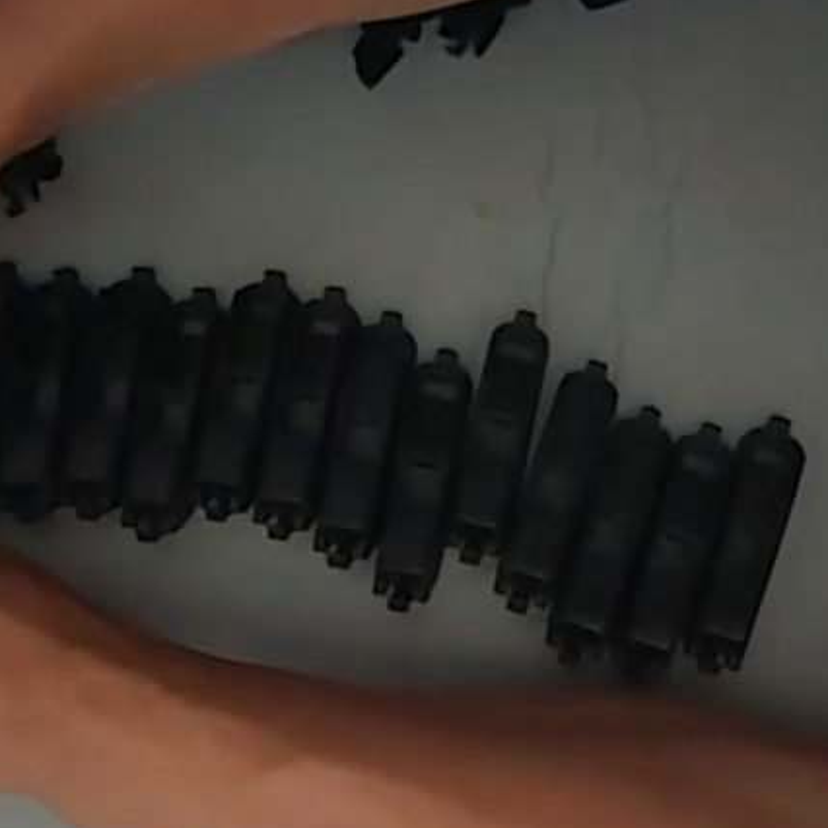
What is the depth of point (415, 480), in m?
0.311
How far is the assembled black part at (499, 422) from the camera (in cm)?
31.8
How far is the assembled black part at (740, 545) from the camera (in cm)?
31.3
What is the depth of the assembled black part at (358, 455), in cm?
31.7
